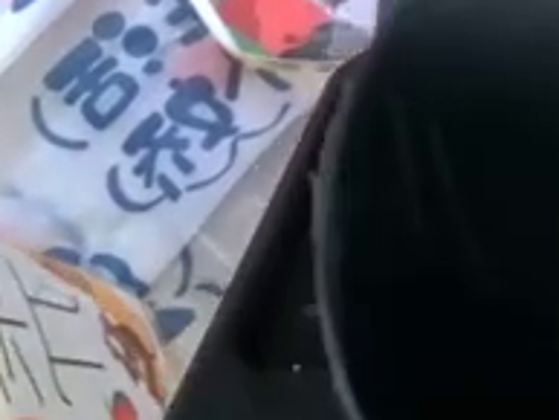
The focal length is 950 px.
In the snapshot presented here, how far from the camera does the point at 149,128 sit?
267mm

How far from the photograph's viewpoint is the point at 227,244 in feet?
0.85

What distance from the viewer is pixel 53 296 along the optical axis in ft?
0.62

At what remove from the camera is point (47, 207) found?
0.876 feet

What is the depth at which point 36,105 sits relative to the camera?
0.27 metres

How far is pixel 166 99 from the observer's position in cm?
26.7

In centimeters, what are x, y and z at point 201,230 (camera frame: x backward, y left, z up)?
(-26.2, 1.9, -0.5)

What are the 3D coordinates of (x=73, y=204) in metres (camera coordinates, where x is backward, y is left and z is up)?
(-0.267, 0.053, 0.002)

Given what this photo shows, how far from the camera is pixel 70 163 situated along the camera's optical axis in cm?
27.0

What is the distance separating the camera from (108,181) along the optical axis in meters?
0.27

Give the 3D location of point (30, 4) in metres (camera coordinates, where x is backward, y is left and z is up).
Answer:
(-0.274, 0.067, 0.057)

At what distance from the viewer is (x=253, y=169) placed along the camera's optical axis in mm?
262
